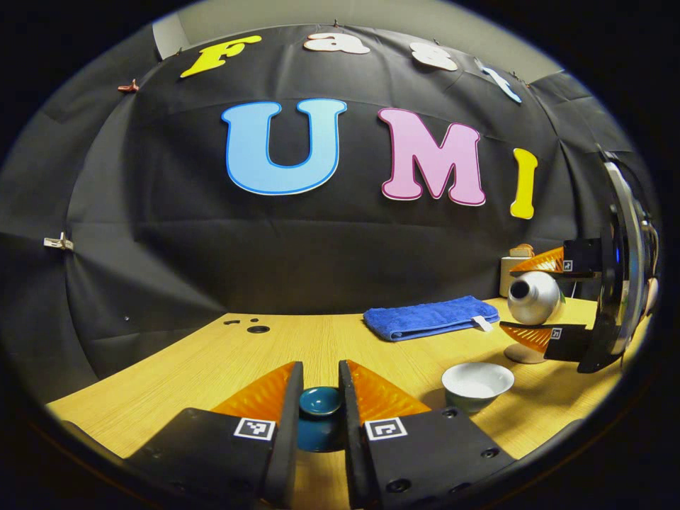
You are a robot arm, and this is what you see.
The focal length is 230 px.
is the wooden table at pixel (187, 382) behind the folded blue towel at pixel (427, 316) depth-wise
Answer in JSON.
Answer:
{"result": false}
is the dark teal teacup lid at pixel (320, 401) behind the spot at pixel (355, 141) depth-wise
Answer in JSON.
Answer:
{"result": false}
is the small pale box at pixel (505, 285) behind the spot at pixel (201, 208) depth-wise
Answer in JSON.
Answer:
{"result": true}
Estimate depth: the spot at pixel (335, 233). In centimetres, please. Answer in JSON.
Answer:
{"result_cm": 57.5}
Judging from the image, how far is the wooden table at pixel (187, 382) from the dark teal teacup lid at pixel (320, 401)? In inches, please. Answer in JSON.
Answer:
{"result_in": 9.9}
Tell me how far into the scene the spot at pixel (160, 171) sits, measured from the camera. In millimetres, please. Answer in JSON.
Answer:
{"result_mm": 441}
